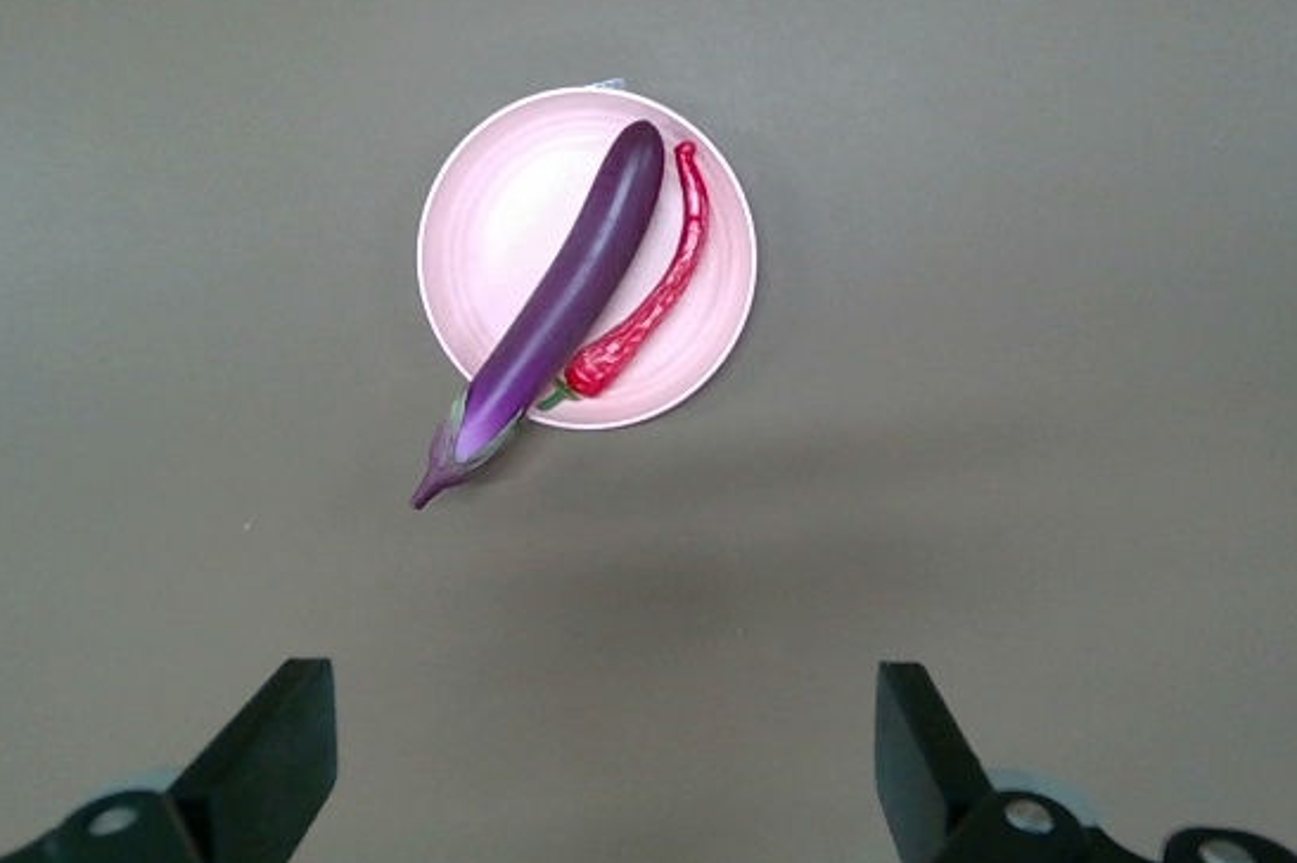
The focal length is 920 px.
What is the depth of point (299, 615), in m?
0.583
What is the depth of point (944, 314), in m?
0.549
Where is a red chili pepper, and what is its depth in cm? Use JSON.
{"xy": [603, 359], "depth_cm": 53.9}
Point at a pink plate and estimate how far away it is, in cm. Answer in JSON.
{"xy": [508, 193], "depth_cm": 54.8}
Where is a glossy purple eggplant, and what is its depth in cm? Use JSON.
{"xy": [593, 259], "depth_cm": 51.2}
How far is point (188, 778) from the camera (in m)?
0.114
